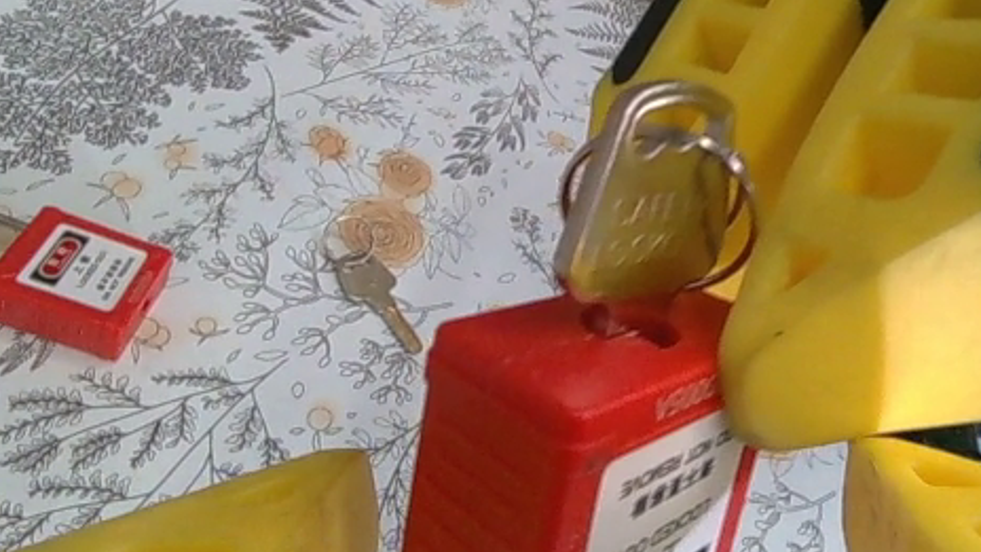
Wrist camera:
What's the remaining forward stroke to the small loose key? Don't use digits. Twenty-two centimetres
Is the small loose key to your left, gripper-wise? (yes/no) Yes
How distant is the red plastic block padlock from the gripper fingertips? Don't use digits. Two centimetres
